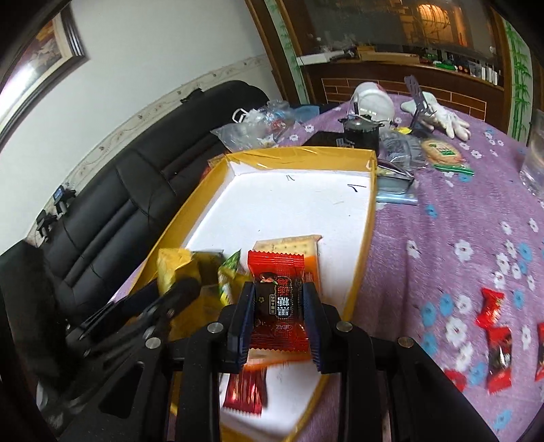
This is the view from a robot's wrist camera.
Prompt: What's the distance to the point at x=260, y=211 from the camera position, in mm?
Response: 270 mm from the camera.

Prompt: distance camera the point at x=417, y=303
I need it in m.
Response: It's about 0.139 m away.

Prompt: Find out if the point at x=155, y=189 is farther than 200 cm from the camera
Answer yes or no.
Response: No.

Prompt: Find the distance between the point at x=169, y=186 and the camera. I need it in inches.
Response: Around 36.8 in.

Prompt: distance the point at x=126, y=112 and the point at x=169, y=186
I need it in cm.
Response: That's roughly 59.8 cm.

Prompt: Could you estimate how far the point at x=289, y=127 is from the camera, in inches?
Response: Depth: 38.6 in.

